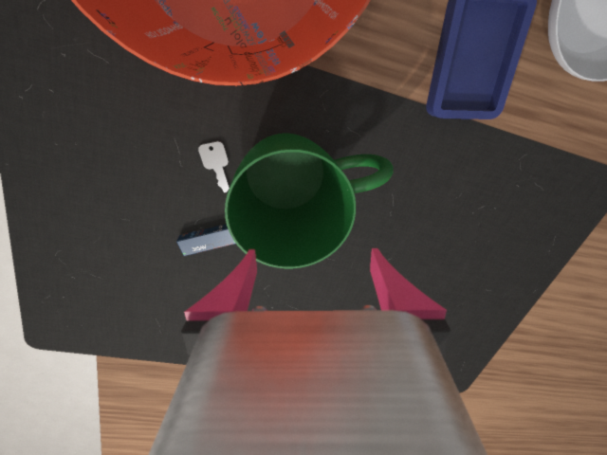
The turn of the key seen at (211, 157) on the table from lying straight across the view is 80 degrees.
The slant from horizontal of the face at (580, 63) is 37 degrees.
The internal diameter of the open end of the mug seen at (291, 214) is 8 centimetres.
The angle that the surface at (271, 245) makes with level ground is 88 degrees.
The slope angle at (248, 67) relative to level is 71 degrees.
